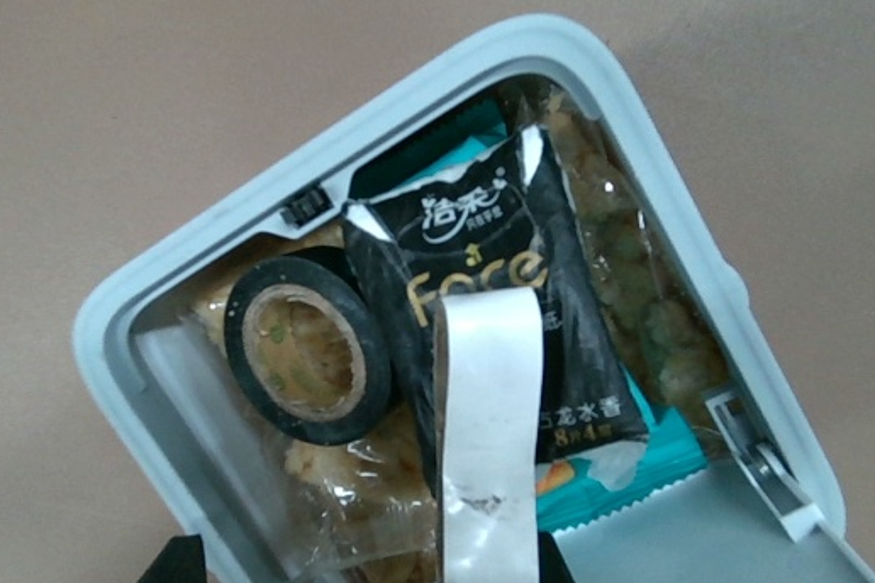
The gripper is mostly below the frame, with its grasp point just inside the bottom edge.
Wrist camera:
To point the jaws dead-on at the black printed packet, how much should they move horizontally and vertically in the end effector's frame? right 1.1 inches, then up 2.8 inches
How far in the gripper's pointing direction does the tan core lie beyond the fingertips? 0.9 inches
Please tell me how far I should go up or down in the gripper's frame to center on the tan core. up 1.9 inches
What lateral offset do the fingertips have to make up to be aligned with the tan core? left 0.7 inches
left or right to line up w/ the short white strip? right
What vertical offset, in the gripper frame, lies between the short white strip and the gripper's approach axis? up 1.5 inches
